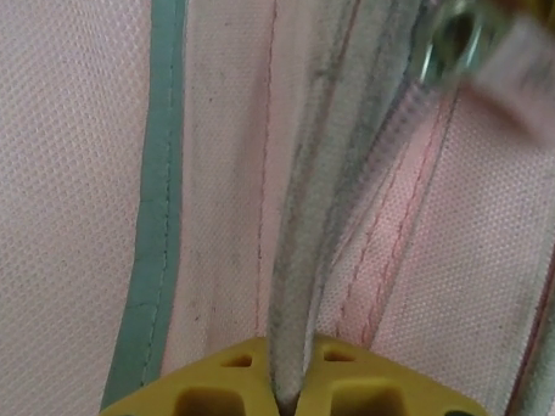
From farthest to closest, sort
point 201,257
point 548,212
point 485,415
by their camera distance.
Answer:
point 201,257, point 548,212, point 485,415

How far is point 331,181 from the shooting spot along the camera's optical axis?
0.071 m

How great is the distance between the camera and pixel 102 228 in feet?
0.369

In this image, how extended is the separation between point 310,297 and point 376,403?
0.74 inches

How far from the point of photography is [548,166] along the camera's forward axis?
8.3cm

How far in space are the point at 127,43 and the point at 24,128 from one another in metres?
0.033

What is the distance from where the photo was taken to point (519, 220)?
8.5 cm

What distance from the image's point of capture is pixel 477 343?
0.088m

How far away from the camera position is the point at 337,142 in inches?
2.77

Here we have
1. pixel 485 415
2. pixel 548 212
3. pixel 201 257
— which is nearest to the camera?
pixel 485 415

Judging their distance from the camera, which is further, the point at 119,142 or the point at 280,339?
the point at 119,142

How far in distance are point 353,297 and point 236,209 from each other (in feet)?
0.097

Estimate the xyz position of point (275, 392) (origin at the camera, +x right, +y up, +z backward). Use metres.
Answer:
(0.000, -0.027, -0.071)

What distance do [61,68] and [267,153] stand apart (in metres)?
0.055

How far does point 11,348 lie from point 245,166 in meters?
0.075

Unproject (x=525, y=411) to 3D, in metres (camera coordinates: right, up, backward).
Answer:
(0.047, -0.039, -0.091)

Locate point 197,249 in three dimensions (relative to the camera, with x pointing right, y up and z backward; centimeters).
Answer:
(-1.7, -0.9, -10.5)

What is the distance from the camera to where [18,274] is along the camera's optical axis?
0.115m

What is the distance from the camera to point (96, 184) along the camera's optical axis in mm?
111

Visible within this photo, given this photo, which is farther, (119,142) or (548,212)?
(119,142)

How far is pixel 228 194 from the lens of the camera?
0.329 feet

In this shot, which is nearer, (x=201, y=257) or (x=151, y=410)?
(x=151, y=410)
